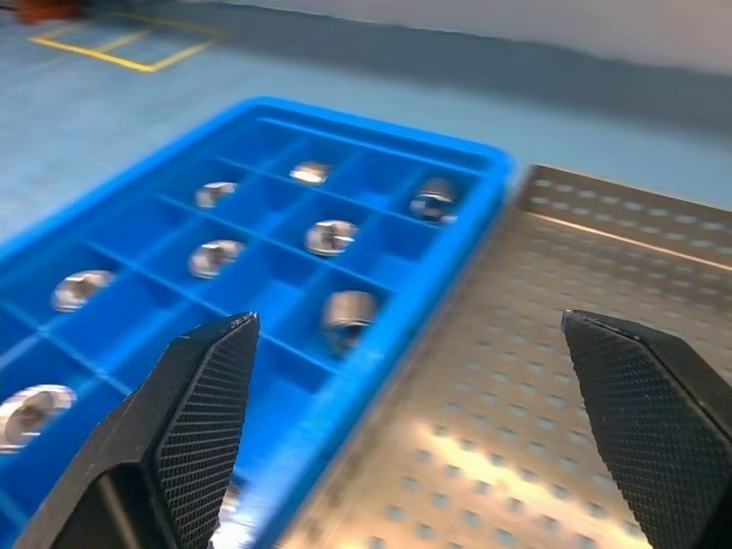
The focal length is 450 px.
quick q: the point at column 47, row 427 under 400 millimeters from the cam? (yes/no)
Yes.
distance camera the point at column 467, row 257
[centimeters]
28.0
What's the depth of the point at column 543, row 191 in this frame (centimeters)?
32.9
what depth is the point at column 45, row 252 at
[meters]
0.279
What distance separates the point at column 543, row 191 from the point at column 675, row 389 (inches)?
11.3
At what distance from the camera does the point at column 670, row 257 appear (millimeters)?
308
